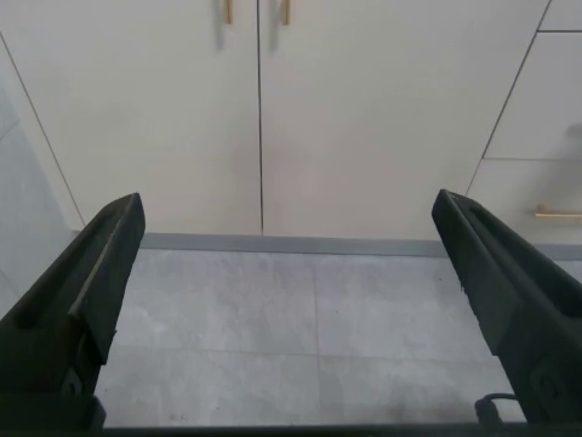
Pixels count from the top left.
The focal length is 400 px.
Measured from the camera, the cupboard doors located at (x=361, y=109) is 70.7 cm away.
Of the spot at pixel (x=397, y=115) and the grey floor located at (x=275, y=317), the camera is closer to the spot at pixel (x=397, y=115).
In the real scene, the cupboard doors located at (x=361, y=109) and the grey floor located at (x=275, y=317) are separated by 48.5 cm, point to point.
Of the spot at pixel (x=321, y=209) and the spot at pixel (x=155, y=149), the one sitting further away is the spot at pixel (x=321, y=209).
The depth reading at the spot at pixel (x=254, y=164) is 78.5 cm.
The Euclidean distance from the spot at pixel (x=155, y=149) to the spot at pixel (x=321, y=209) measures 36.8 cm.
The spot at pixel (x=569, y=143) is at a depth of 75.5 cm.
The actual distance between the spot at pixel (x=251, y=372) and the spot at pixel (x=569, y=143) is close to 74.3 cm.
